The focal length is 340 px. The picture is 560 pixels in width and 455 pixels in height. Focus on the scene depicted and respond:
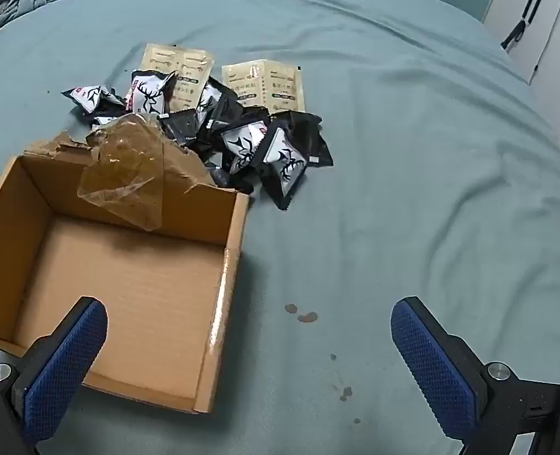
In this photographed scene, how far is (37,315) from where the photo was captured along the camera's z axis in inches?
8.13

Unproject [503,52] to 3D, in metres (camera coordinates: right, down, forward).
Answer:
(0.540, -0.393, 0.596)

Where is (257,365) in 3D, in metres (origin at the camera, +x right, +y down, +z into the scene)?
(-0.014, 0.097, 0.224)

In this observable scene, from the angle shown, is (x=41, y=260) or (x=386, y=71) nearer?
(x=41, y=260)

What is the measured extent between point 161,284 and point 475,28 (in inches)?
35.02

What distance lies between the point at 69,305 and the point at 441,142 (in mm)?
416

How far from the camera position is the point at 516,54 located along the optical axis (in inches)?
43.56

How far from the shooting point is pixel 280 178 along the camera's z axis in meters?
0.28

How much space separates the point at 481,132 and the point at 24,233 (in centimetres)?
52.7

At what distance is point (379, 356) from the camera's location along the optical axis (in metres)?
0.24

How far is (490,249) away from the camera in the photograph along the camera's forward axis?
29.8 centimetres

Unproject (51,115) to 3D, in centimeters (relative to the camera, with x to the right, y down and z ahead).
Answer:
(-25.8, -12.4, 30.7)

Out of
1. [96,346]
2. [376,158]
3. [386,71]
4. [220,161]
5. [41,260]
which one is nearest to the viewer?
[96,346]

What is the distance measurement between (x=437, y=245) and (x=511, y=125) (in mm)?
304

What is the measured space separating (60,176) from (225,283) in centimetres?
14.3

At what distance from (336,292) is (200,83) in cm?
23.8

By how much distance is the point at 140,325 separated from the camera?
0.733 feet

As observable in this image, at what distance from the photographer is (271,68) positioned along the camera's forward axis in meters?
0.33

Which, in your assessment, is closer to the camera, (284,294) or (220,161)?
(284,294)

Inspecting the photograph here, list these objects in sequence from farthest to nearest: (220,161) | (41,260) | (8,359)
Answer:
1. (220,161)
2. (41,260)
3. (8,359)

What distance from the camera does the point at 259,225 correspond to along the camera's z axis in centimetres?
27.9

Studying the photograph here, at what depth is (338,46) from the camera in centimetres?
45.1

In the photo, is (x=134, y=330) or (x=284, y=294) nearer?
(x=134, y=330)
